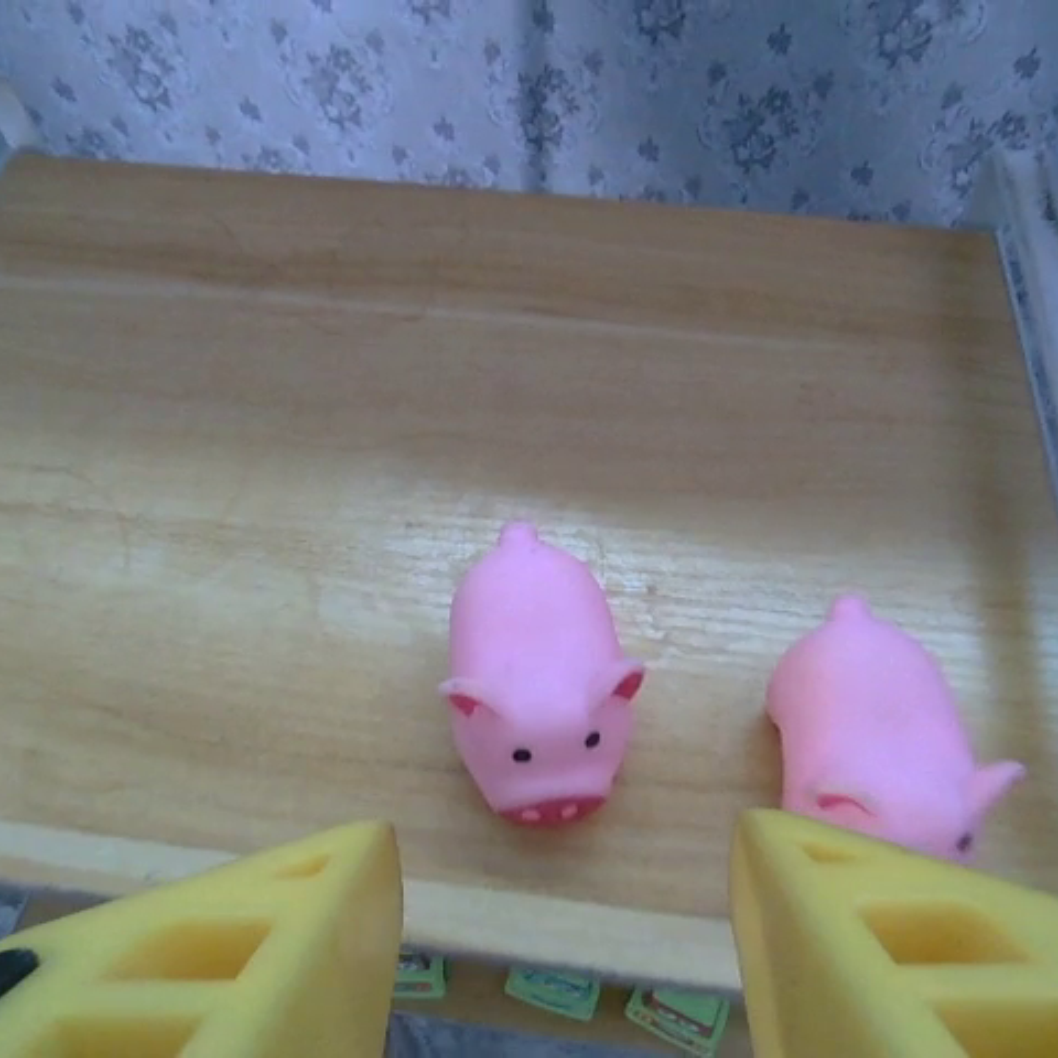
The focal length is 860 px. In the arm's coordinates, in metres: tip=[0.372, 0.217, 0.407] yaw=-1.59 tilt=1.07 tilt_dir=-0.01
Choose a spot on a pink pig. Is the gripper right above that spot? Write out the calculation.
Pink pig: at (541, 688)
Spot straight below the gripper: (571, 952)
Gap right in the image: about -0.004 m
Gap up in the image: about 0.032 m
Image right, in the arm's axes = (cos(yaw), sin(yaw)) = (cos(-1.59), sin(-1.59)) = (-0.019, -1.000)
Image up, in the arm's axes = (-sin(yaw), cos(yaw)) = (1.000, -0.019)
Move = gap right * image right + gap up * image up = -0.004 * (-0.019, -1.000) + 0.032 * (1.000, -0.019) = (0.032, 0.003) m
New position = tip + move = (0.372, 0.217) + (0.032, 0.003) = (0.404, 0.220) m
Length of the move = sqrt(0.032^2 + 0.003^2) = 0.032 m
Lined up (within 0.02 m)? 0.032 >= 0.02, so no
